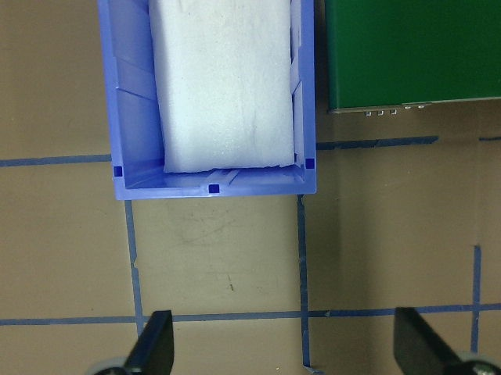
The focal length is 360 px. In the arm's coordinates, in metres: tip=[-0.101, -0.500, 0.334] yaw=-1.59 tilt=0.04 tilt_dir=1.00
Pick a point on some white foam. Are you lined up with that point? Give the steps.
White foam: pixel (223, 50)
Spot straight below the gripper: (271, 207)
Gap right in the image: about -0.057 m
Gap up in the image: about 0.200 m
Image right, in the arm's axes = (cos(yaw), sin(yaw)) = (cos(-1.59), sin(-1.59)) = (-0.019, -1.000)
Image up, in the arm's axes = (-sin(yaw), cos(yaw)) = (1.000, -0.019)
Move = gap right * image right + gap up * image up = -0.057 * (-0.019, -1.000) + 0.200 * (1.000, -0.019) = (0.201, 0.053) m
New position = tip + move = (-0.101, -0.500) + (0.201, 0.053) = (0.100, -0.447) m
Distance to move = sqrt(0.201^2 + 0.053^2) = 0.208 m
Lined up (within 0.02 m)? 0.208 >= 0.02, so no
